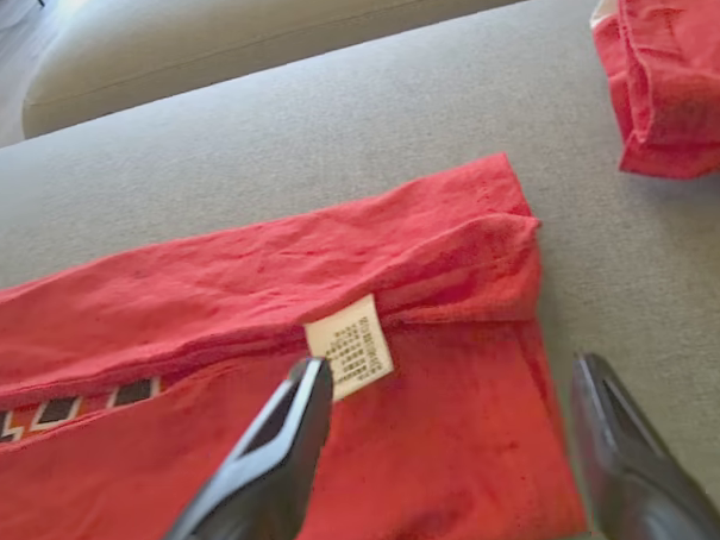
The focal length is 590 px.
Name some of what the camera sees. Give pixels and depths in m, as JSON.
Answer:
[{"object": "garment", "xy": [152, 419], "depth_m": 0.210}]

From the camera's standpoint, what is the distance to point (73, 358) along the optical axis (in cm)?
24.0

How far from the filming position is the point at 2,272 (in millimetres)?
322

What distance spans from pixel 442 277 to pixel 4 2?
2.94 meters

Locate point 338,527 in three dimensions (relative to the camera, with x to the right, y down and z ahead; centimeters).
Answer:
(-0.6, 7.3, 16.2)

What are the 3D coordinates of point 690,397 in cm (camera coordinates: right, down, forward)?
(9.9, 3.8, 16.4)

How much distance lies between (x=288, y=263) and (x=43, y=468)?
111 mm

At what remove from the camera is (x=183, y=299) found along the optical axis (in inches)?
9.40

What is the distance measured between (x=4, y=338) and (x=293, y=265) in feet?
0.41

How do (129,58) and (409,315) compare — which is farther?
(129,58)

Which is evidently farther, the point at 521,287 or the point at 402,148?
the point at 402,148

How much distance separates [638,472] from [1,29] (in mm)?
2711

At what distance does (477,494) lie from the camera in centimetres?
15.8

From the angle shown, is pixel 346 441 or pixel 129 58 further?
pixel 129 58

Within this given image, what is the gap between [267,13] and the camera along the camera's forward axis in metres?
0.60

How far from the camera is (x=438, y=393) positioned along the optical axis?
0.597 feet

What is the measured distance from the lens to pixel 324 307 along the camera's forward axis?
195 mm

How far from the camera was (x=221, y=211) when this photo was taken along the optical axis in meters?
0.30
